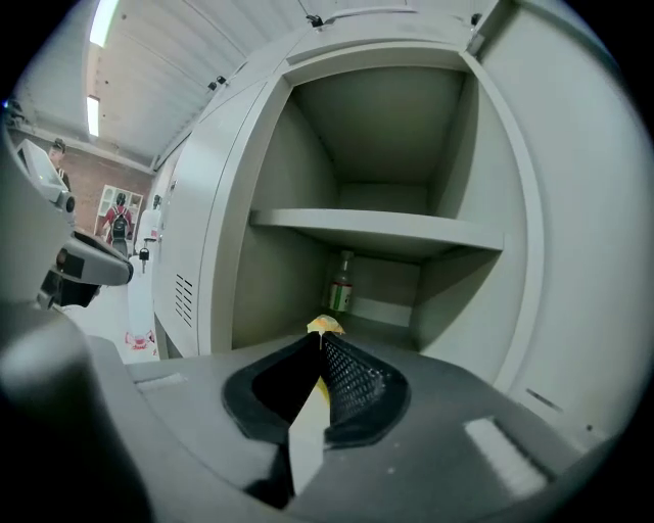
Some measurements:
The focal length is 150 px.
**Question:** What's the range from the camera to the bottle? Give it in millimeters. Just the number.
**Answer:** 437

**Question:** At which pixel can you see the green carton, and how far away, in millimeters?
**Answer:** Green carton not visible

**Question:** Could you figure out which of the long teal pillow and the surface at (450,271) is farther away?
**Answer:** Not in this picture

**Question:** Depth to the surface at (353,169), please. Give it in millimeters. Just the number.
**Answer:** 427

